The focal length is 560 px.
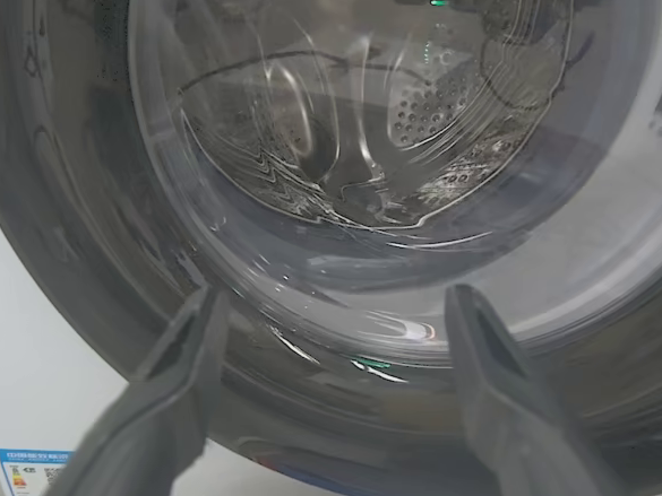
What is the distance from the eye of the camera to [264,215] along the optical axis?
414mm

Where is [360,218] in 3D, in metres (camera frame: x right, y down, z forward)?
(0.023, -0.023, 0.442)

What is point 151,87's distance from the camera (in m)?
0.355

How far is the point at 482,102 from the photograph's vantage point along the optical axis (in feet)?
1.312

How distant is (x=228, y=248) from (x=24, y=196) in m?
0.131

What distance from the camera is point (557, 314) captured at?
0.433 metres

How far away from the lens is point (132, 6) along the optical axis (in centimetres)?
32.5

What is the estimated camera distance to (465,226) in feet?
1.430

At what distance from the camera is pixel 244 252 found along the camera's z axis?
0.403m

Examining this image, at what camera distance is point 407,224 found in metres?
0.443

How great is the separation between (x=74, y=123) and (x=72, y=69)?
0.098ft

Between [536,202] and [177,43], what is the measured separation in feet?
0.904

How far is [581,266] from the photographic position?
42.8 centimetres

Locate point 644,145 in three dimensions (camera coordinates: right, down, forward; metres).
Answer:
(0.222, -0.073, 0.391)

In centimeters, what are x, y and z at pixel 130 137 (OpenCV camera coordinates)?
(-12.6, -7.0, 35.6)
